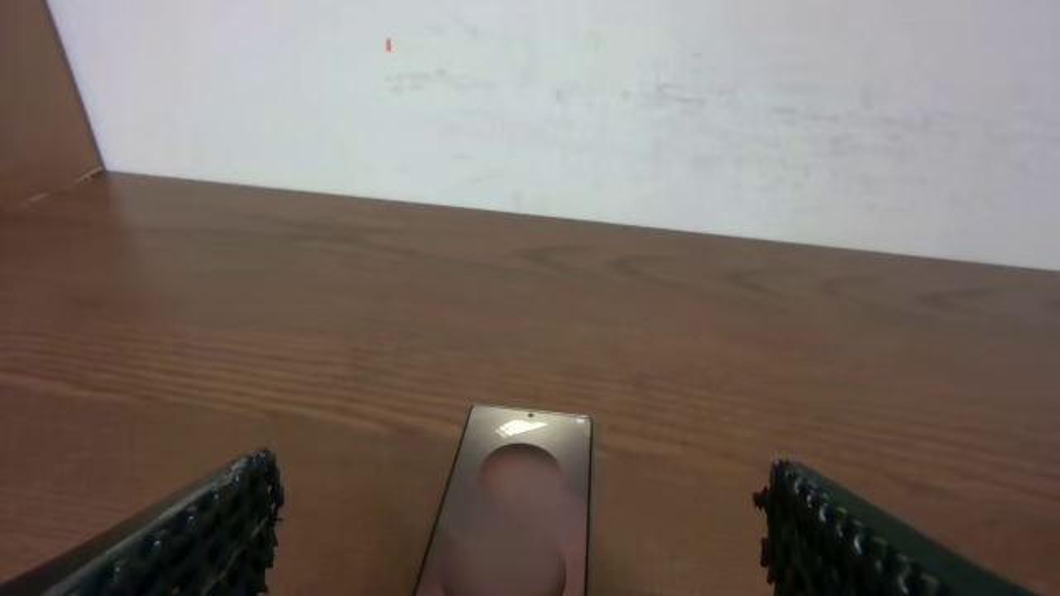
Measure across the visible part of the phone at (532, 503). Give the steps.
Physical span ≈ 7.8 cm
Opposite edges: (443, 500), (589, 506)
Span in the image = √((589 - 443)² + (506 - 500)²) = 146 px
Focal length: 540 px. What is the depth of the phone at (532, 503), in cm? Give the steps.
Depth = focal length · physical span / span in the image = 540 · 7.8 / 146 = 28.8 cm
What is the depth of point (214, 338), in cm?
38.6
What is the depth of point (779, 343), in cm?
43.9
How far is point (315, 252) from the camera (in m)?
0.506
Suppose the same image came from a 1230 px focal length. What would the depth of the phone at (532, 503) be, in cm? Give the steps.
Depth = focal length · physical span / span in the image = 1230 · 7.8 / 146 = 65.7 cm
